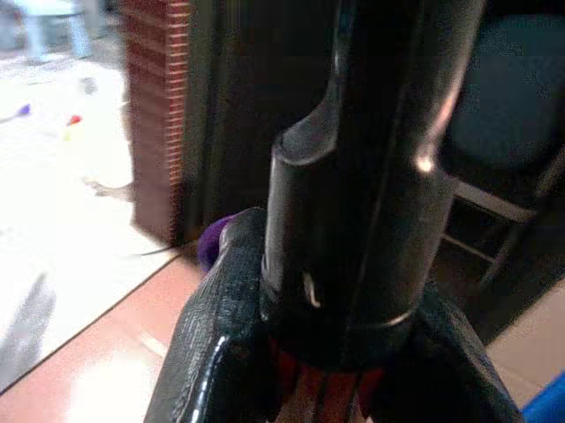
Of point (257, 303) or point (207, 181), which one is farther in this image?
point (207, 181)

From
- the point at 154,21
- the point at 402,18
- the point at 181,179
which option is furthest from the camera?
the point at 181,179

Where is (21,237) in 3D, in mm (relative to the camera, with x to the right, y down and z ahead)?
(-763, 78, 1040)

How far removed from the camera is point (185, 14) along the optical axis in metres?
0.735

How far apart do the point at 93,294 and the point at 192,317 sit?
3.426ft

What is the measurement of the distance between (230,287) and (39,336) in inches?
40.20

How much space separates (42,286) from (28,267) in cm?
8.2

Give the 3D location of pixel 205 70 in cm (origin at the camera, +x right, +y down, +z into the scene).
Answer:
(-18.5, -33.1, 84.1)

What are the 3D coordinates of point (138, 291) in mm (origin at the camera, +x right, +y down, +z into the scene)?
(-404, 224, 992)

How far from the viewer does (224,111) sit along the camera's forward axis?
93.6 centimetres

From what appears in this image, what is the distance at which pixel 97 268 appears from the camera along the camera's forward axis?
1018 mm

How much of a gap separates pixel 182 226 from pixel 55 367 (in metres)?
0.480

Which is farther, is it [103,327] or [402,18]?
[103,327]

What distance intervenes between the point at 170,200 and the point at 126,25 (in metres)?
0.440

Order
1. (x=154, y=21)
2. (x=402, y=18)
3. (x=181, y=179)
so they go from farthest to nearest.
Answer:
(x=181, y=179), (x=154, y=21), (x=402, y=18)

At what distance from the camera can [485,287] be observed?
89.2cm

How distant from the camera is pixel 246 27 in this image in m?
0.828

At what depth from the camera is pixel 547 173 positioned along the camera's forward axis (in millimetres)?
1045

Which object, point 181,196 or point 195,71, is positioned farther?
point 181,196

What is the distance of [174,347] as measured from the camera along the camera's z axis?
6.0 centimetres

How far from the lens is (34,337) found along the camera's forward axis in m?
0.851

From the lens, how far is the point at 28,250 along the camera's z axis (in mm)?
1013

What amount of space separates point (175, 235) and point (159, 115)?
390 millimetres
